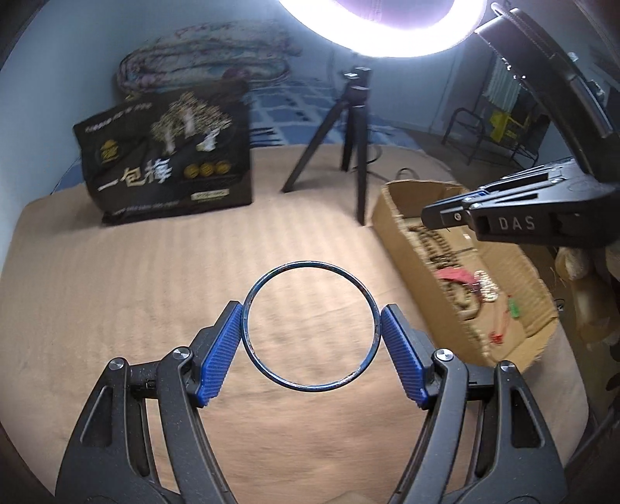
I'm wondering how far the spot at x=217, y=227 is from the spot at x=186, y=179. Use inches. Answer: 3.0 inches
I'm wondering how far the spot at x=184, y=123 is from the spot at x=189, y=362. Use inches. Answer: 10.2 inches
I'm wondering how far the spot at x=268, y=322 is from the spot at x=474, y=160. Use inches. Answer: 82.8 inches
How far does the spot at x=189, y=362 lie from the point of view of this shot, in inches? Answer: 2.8 inches
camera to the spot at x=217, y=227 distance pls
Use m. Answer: 0.279 meters
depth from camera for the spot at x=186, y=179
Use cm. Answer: 26.3 centimeters
